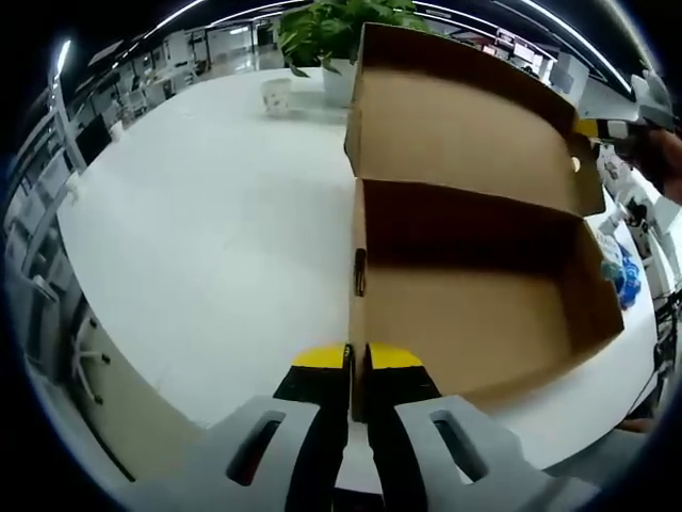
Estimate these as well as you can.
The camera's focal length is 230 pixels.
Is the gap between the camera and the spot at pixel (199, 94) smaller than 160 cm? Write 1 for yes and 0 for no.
1
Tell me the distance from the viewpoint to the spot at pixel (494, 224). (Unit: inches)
7
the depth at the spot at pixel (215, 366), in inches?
6
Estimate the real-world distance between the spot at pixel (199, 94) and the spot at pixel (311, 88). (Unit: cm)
62
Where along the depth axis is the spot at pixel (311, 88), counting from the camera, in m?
0.57
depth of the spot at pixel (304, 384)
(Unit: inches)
3
